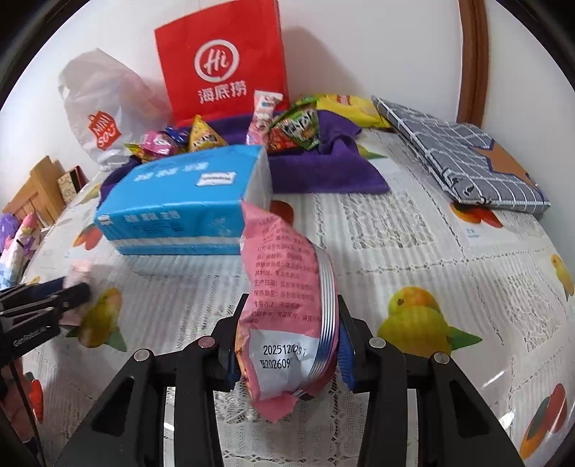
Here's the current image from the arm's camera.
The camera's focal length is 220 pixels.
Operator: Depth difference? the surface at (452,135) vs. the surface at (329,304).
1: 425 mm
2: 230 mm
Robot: 2
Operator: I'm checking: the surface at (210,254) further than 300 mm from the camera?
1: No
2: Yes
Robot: 1
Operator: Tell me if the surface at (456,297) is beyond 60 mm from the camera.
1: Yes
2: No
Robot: 1
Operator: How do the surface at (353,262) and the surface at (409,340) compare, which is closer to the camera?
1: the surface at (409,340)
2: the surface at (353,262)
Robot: 1
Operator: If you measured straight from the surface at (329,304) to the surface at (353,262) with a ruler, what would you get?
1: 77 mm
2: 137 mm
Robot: 1
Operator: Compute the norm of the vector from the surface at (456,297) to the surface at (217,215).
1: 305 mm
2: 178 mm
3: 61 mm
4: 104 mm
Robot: 2
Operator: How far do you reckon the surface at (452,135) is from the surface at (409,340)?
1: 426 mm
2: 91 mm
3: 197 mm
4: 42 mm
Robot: 1
